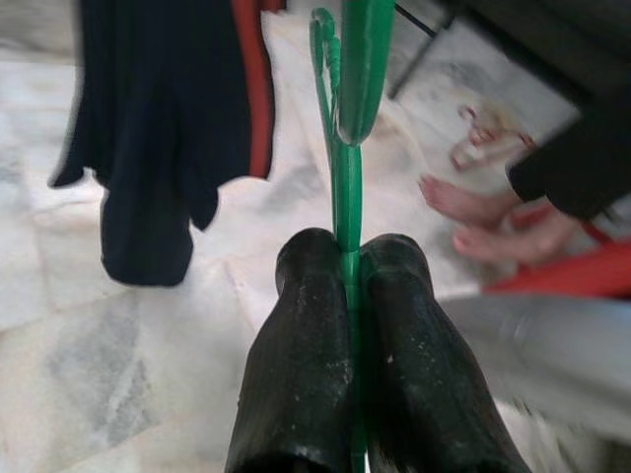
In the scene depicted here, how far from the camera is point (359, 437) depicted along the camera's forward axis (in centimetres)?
6.6

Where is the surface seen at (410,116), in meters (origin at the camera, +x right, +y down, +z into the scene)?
(0.264, -0.341, 1.097)

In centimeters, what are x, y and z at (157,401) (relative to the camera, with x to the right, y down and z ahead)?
(-27.3, 28.0, 67.8)

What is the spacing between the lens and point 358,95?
62 mm

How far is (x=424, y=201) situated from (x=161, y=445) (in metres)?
0.779

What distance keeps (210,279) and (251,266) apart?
0.086 m

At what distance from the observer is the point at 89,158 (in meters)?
0.402

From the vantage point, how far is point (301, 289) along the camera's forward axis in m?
0.070

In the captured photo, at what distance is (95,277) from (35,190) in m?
0.203

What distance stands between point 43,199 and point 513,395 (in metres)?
0.808

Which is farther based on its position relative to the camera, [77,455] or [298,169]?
[298,169]

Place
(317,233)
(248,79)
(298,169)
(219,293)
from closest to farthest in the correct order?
(317,233)
(248,79)
(219,293)
(298,169)

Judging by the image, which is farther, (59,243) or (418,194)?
(418,194)

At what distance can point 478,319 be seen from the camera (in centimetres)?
33.6

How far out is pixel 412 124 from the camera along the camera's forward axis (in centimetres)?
109.0

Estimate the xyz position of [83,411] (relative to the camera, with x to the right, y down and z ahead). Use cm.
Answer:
(-38.2, 28.3, 64.6)

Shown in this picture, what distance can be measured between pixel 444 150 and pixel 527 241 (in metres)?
0.370

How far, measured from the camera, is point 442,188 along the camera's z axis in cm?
100.1

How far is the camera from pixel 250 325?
0.767 metres

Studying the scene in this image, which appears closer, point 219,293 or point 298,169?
point 219,293

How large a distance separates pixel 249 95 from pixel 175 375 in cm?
56.8

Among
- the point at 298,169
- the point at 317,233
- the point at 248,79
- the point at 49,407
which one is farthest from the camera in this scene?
the point at 298,169

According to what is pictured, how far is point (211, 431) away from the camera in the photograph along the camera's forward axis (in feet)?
2.242
